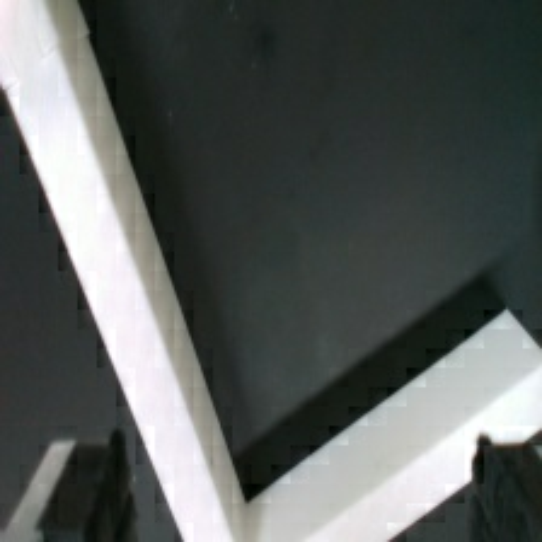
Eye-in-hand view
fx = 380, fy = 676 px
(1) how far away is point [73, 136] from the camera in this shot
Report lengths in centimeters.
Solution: 13.3
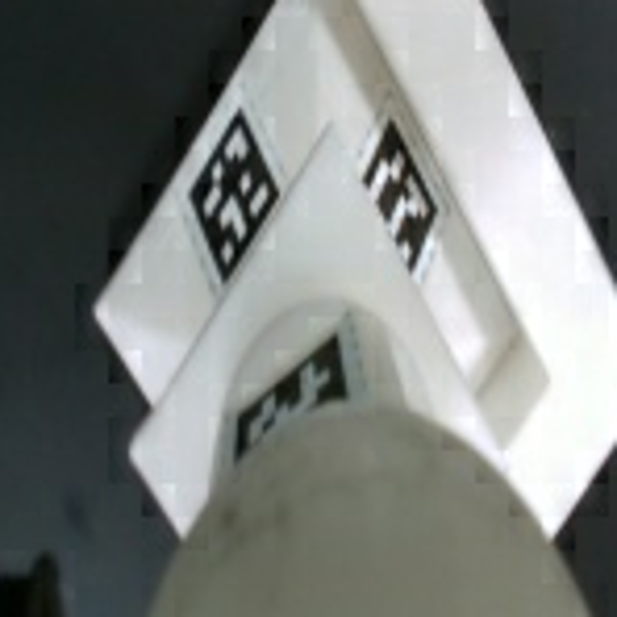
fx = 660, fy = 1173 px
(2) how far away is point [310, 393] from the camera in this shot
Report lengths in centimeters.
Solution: 10.5
